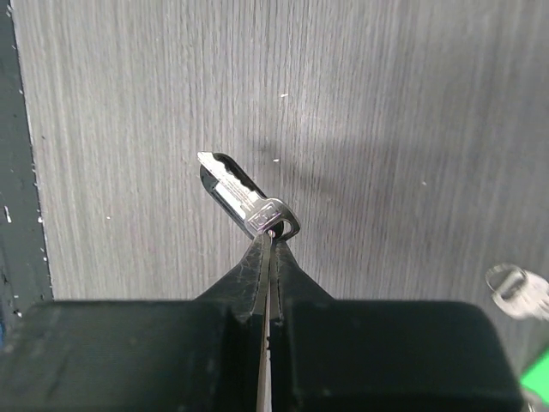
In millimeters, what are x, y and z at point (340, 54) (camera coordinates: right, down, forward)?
(32, -74, 164)

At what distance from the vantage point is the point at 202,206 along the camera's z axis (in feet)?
0.673

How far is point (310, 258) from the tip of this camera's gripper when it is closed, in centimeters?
5.4

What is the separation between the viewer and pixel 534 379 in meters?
0.179

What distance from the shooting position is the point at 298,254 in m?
0.197

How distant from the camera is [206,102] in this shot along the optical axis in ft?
0.615

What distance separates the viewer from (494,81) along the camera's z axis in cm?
15.1

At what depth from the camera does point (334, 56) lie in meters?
0.165

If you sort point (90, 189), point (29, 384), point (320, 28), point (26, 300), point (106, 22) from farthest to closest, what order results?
point (26, 300) → point (90, 189) → point (106, 22) → point (320, 28) → point (29, 384)

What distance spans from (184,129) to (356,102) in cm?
9.7

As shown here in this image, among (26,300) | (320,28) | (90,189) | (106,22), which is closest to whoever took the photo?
(320,28)

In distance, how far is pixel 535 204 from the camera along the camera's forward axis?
0.160 m

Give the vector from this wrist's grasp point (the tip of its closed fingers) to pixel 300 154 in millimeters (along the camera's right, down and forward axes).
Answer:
(16, -45, 33)

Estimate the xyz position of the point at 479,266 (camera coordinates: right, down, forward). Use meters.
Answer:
(0.106, 0.032, 0.174)

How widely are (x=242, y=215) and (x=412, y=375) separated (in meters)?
0.117

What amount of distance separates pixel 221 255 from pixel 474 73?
0.166m

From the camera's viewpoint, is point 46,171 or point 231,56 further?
point 46,171

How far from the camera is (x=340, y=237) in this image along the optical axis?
0.188 meters

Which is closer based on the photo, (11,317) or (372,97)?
(372,97)

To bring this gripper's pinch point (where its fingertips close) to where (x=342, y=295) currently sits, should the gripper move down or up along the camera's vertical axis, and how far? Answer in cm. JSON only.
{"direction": "down", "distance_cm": 3.5}

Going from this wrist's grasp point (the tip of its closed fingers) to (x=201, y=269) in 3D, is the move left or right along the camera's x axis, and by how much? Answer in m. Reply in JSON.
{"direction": "left", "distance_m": 0.046}

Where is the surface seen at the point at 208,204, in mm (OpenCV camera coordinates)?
(-41, -1, 204)

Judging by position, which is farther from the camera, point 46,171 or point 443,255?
point 46,171

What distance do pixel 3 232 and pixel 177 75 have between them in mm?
192

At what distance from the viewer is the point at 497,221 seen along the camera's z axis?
16.6 cm

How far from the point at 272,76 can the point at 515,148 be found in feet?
0.402

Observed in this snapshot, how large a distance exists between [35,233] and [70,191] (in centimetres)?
5.1
